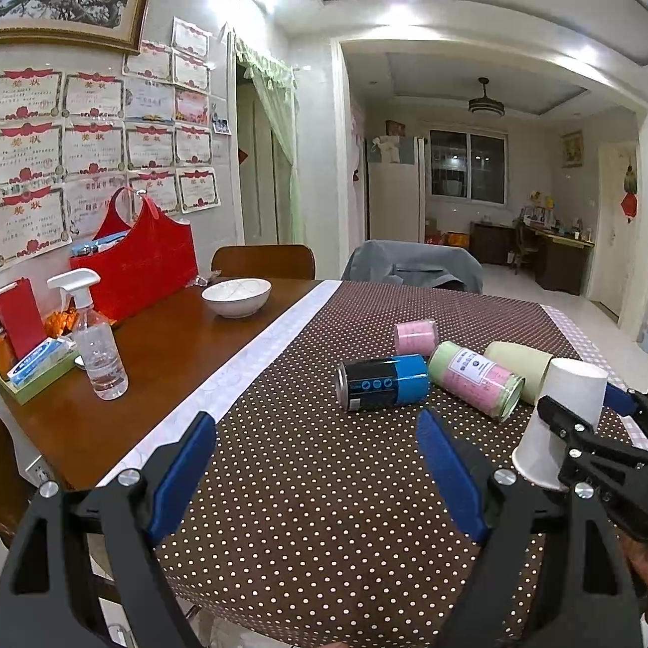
Q: Suppose we store range-from-camera for the spray bottle @ column 91, row 331 and the white cup. Which gets the maximum of the two ranges, the spray bottle @ column 91, row 331 or the white cup?
A: The spray bottle
Q: Knock the spray bottle @ column 91, row 331 into the white cup: which way does the white cup go on camera, right or left?
A: Right
Q: Does moving the white cup a short way to the right in the image take it farther from the spray bottle @ column 91, row 331?
A: Yes
Q: If someone denied that the white cup is farther from the camera than the spray bottle @ column 91, row 331, would they be wrong or right?
A: Right
